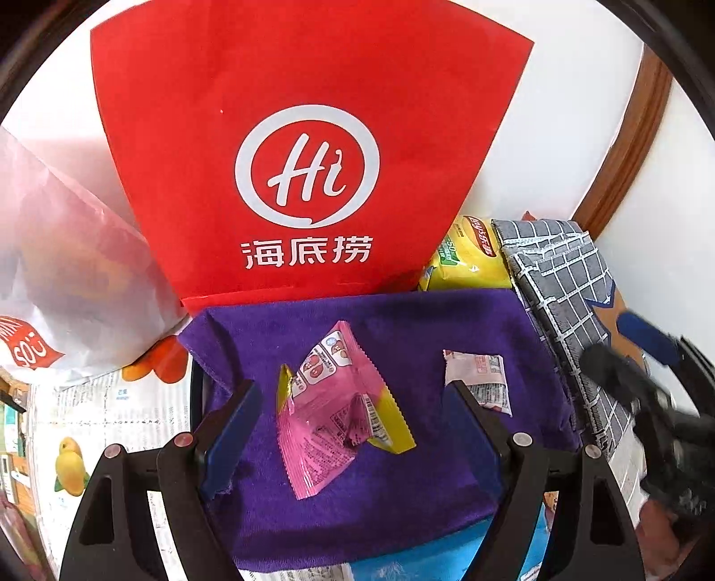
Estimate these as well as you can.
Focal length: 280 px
- Along the viewing direction, how far away is the purple cloth at x=402, y=331 in cm?
= 26.2
- Along the viewing direction, how far away is the spot at x=459, y=423 in cm?
= 9.3
- Along the viewing direction, how far away is the red paper bag at x=309, y=148 in cm?
= 12.8
- Along the viewing direction, how far away is the pink snack packet at x=333, y=405 in cm?
= 16.3
- Along the viewing direction, how far away is the spot at x=406, y=542 in cm?
= 15.1
- Along the viewing direction, how far away is the spot at x=480, y=300 in cm?
= 27.3
- Of the two, the spot at x=302, y=273 and the spot at x=371, y=136, which one is farther back?
= spot at x=302, y=273
